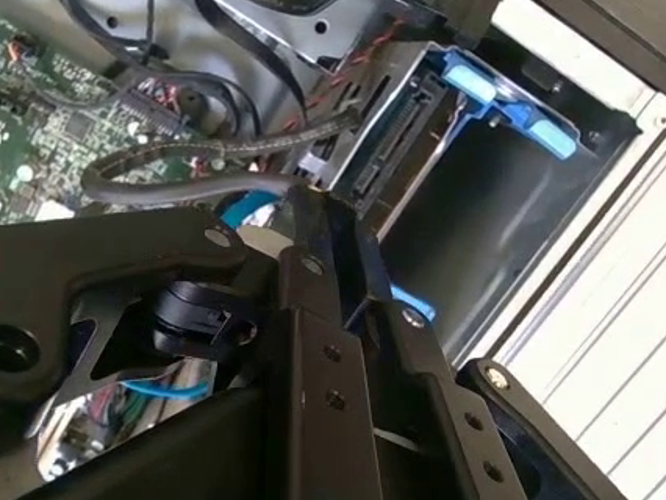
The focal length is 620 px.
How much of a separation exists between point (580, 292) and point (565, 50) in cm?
24.0

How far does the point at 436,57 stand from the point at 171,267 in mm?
128

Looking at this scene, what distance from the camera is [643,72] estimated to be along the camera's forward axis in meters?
0.182

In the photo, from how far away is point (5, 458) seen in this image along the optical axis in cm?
6.7

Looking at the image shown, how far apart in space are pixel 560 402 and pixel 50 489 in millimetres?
397

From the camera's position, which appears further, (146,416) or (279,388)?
(146,416)

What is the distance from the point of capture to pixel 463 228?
27.0 centimetres

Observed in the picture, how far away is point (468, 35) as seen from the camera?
0.475ft

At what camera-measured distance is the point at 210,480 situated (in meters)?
0.071

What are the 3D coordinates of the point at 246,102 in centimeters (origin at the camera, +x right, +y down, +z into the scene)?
(-4.6, -7.8, 32.6)

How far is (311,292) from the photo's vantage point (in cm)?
11.5

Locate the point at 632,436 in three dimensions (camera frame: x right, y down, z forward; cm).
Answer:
(20.1, 12.6, 42.1)

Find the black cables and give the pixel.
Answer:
(182, 186)

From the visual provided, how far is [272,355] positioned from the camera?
94 mm

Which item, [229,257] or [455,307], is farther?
[455,307]

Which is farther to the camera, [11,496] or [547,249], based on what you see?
[547,249]

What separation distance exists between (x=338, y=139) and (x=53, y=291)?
0.519 feet

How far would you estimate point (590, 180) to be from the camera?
0.201m
